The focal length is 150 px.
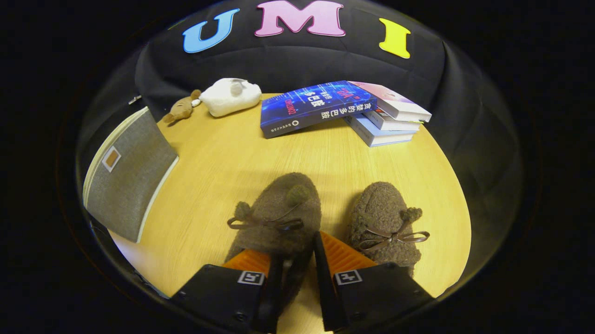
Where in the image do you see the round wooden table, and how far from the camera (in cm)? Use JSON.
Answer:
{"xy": [223, 162], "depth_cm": 28.0}

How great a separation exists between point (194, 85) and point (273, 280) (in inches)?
38.79

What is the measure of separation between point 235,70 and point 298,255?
79.3cm

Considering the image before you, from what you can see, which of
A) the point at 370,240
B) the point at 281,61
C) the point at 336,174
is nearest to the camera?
the point at 370,240

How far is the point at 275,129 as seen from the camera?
311 millimetres

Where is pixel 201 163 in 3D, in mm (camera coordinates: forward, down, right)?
(281, -25, -215)

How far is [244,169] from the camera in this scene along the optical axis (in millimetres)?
268

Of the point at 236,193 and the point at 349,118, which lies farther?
the point at 349,118

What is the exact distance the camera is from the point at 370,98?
0.28 metres

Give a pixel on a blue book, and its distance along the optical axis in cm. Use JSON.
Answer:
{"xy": [316, 106], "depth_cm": 29.8}

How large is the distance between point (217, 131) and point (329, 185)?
0.34 metres

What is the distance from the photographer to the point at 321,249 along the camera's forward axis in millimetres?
108

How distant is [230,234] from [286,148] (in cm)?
21.0

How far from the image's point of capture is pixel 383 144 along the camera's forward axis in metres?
0.32

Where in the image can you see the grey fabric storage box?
[128,174]

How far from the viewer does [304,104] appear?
31.7 centimetres

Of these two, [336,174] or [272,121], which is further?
[272,121]

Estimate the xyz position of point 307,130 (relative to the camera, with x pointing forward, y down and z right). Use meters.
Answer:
(0.349, -0.117, 0.015)

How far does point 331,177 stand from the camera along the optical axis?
25.4cm

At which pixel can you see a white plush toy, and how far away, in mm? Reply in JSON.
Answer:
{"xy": [230, 96], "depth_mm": 349}

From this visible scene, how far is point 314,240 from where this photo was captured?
130 millimetres
